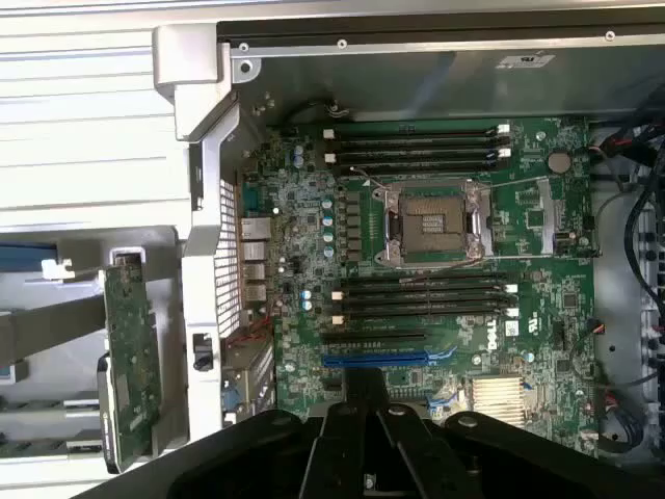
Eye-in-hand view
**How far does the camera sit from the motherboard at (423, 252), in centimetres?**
About 35.7 cm

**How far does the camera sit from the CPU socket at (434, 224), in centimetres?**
About 35.6 cm

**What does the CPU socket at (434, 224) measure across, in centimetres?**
About 8.9 cm

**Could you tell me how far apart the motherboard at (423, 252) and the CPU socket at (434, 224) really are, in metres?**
About 0.026 m

